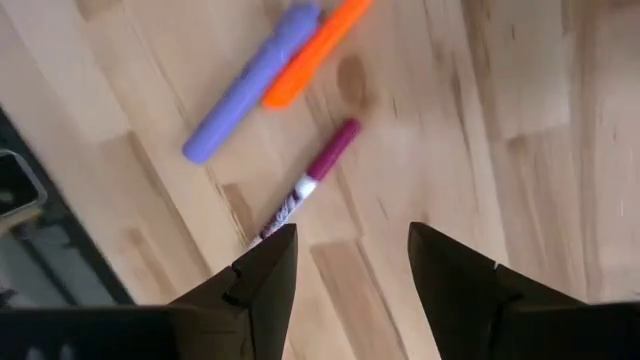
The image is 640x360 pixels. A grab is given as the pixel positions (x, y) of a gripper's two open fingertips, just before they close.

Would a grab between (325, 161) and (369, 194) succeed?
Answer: No

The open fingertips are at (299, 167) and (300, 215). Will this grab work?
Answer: No

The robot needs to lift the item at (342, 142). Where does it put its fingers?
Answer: [[287, 166], [327, 196]]

